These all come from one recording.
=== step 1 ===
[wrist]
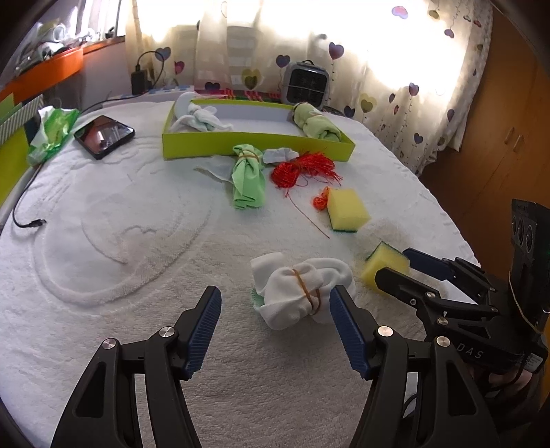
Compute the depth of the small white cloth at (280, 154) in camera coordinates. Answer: 0.244 m
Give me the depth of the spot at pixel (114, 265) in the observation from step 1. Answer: 0.136 m
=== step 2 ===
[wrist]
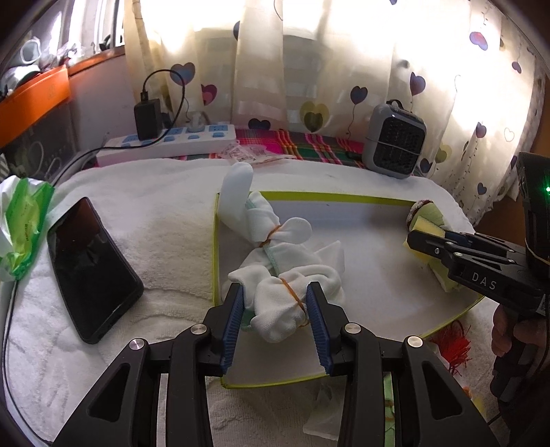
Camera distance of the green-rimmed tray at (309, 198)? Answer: 0.198 m
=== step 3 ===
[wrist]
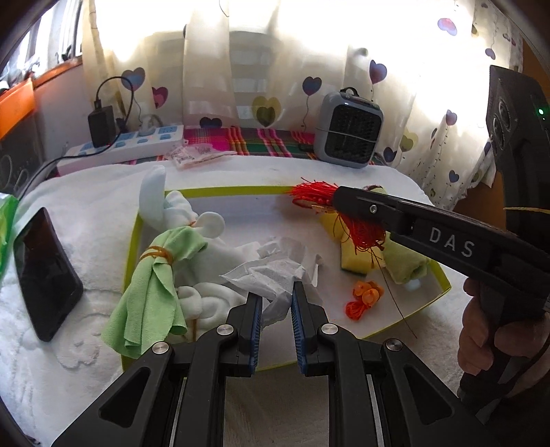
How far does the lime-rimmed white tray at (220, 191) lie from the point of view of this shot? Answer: 0.185 m
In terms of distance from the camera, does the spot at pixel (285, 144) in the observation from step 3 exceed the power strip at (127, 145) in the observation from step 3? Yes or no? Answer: yes
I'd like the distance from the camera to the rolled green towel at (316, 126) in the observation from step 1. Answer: 0.299 m
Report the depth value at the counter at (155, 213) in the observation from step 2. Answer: 0.193 m
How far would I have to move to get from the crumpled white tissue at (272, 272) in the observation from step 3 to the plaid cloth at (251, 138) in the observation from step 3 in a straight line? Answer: 0.347 m
